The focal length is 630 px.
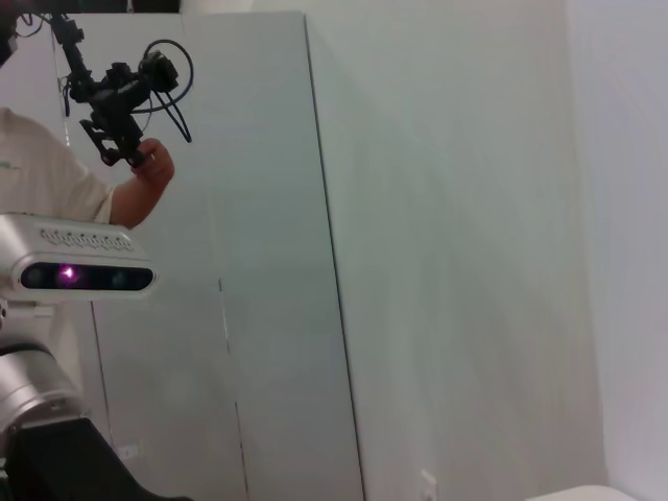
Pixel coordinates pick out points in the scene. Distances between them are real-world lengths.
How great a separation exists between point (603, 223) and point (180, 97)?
1227 millimetres

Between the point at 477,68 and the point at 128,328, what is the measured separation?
102.1 cm

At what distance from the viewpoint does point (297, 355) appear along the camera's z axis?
5.602 ft

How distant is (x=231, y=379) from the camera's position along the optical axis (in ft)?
5.416

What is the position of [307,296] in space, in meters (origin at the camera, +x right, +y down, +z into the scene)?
(-0.092, 0.121, 1.714)

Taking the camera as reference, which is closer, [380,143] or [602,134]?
[602,134]

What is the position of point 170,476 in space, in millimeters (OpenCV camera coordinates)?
(-431, 566, 1612)

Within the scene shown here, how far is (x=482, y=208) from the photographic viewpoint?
112.0 cm

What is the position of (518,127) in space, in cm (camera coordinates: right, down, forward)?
(28.1, -19.8, 100.7)

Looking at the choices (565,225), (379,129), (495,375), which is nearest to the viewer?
(565,225)

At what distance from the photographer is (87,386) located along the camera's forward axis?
60.48 inches

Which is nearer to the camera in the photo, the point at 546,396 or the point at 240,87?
the point at 546,396

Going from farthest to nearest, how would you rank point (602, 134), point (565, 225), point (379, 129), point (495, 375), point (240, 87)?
point (240, 87) > point (379, 129) > point (495, 375) > point (565, 225) > point (602, 134)

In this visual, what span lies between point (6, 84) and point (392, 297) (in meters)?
1.021

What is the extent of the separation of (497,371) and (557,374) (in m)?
0.159

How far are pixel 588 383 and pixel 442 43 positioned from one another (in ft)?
2.135

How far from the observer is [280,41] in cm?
169.3

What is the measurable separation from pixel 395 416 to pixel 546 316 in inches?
25.50

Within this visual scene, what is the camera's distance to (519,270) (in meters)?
1.046

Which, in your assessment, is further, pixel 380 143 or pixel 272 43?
pixel 272 43

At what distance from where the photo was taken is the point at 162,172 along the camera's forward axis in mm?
1193

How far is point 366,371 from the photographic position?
1.651m

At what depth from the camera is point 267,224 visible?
1680 mm
